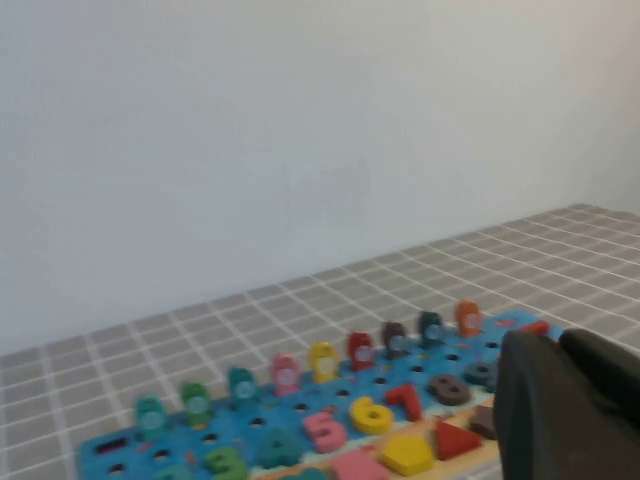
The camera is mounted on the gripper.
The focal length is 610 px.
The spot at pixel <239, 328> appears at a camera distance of 0.71 m.
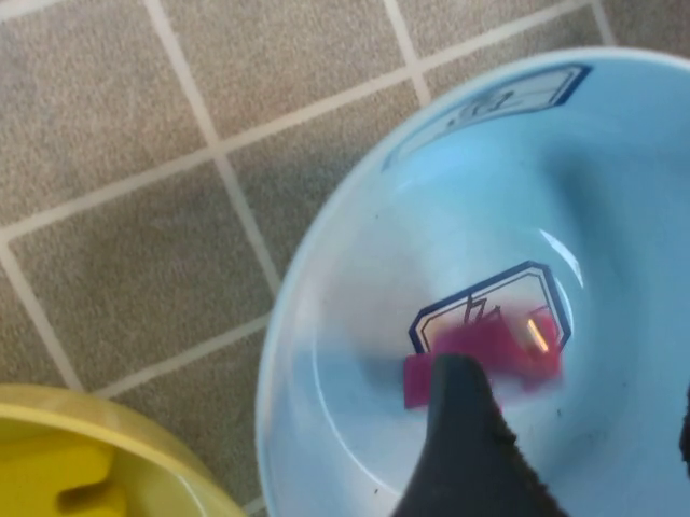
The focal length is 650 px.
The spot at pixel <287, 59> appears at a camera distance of 0.15 m.
